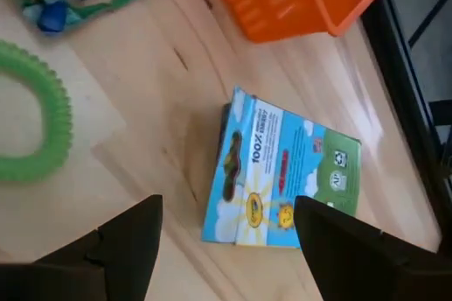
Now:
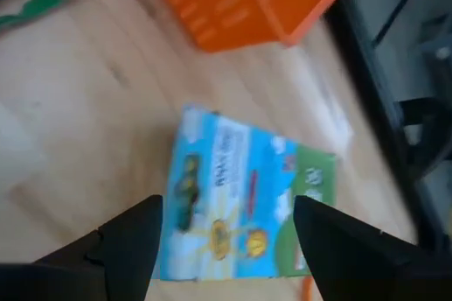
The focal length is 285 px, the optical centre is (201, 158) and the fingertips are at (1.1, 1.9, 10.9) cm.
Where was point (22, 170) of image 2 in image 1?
[104, 131]
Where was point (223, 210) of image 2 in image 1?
[258, 184]
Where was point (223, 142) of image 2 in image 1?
[261, 122]
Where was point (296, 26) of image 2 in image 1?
[343, 19]
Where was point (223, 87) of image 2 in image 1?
[267, 75]
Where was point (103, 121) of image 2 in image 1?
[167, 96]
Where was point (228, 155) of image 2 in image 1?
[264, 134]
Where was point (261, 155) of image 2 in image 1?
[293, 136]
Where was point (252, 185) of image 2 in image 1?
[283, 164]
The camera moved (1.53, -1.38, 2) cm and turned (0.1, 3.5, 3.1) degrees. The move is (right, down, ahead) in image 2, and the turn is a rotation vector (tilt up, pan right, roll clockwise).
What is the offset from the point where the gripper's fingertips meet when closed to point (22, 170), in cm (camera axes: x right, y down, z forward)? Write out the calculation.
In image 1: (104, 131)
Lens distortion: small
Without the rotation = (104, 131) rotated by (-0.1, -3.5, -3.1) degrees = (83, 137)
Shift in x = 83 − 22 = 61 px
Pixels from centre = 83 − 201 = -118 px
Depth = (focal length × move right − pixels from centre × move ahead) / shift = (285 × 1.53 − (-118) × 2) / 61 = (436.05 − (-236)) / 61 = 672.05 / 61 = 11.0 cm
Right of the camera = (x − centre x) × depth / focal length = (22 − 201) × 11.0 / 285 = -6.9 cm
Down from the camera = (y − centre y) × depth / focal length = (170 − 158) × 11.0 / 285 = 0.5 cm
From the fingertips = (right, down, depth) − fingertips = (-6.9, 0.5, 11.0) − (1.1, 1.9, 10.9) = (-8.0, -1.4, 0.1) cm
Between the fingers? no
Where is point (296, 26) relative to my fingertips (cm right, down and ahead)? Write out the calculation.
In image 1: (343, 19)
Lens distortion: small, but the point shifts too little to triangulate reliably
Depth by eye ≈ 11.4 cm
Right of the camera = (x − centre x) × depth / focal length = (296 − 201) × 11.4 / 285 = 3.8 cm
Down from the camera = (y − centre y) × depth / focal length = (26 − 158) × 11.4 / 285 = -5.3 cm
From the fingertips = (right, down, depth) − fingertips = (3.8, -5.3, 11.4) − (1.1, 1.9, 10.9) = (2.7, -7.2, 0.5) cm
Between the fingers? no
